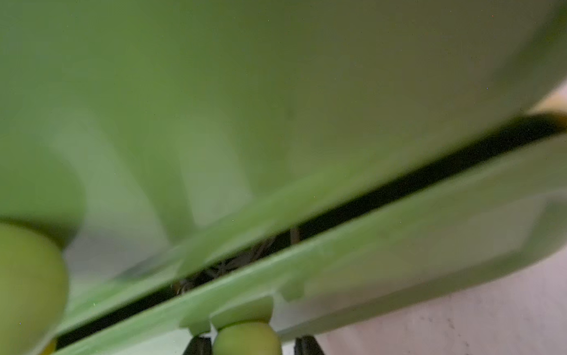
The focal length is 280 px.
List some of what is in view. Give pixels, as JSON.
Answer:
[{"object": "wired earphones", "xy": [240, 259]}, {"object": "bottom drawer", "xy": [430, 223]}]

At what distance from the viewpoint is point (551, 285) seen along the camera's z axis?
0.325 ft

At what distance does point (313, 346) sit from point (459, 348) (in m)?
0.057

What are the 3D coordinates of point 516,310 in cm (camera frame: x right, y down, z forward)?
(7.9, 4.3, 10.0)

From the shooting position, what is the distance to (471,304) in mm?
106

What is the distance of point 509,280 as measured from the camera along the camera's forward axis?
0.342 ft

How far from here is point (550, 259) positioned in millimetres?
102

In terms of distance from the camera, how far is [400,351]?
0.354ft

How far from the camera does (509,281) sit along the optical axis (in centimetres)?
10.4

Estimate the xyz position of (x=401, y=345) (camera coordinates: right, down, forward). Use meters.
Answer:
(0.046, 0.061, 0.109)

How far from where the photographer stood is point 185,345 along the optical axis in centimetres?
9.7

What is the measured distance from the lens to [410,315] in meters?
0.112
